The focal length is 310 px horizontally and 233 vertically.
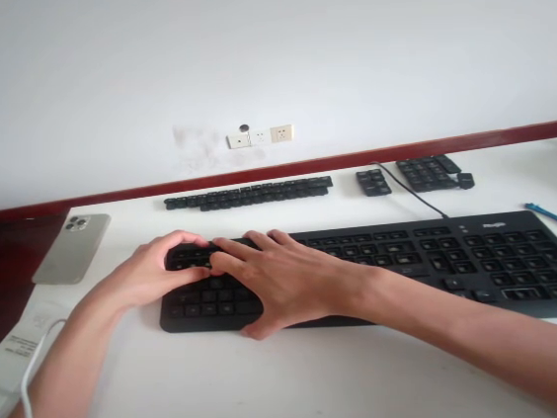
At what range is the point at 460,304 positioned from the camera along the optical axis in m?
0.247

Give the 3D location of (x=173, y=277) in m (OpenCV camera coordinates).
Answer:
(-0.108, 0.094, 0.296)

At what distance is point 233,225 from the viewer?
0.423 m

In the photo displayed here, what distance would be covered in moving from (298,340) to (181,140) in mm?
1167

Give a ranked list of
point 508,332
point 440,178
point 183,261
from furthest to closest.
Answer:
point 440,178 → point 183,261 → point 508,332

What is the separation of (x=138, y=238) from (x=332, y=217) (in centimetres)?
27.8

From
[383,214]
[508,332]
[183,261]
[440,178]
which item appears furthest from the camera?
[440,178]

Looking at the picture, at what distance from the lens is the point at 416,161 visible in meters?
0.505

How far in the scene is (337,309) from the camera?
25.7 cm

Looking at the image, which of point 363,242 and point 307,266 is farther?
point 363,242

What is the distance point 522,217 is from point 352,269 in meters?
0.243

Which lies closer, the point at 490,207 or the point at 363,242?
the point at 363,242

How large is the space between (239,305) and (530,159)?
1.498 feet

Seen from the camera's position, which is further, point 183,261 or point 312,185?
point 312,185

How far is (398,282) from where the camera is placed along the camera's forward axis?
0.259 meters

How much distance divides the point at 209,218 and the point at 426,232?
274 millimetres

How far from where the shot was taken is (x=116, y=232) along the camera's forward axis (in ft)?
1.439

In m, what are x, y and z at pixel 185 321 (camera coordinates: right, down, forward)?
(-0.102, 0.165, 0.314)

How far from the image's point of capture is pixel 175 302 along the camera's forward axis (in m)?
0.330

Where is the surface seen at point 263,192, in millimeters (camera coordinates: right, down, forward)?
(-26, -33, 474)

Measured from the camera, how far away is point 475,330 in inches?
9.21

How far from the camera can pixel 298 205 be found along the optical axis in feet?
1.487

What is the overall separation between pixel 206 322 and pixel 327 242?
18.8 centimetres
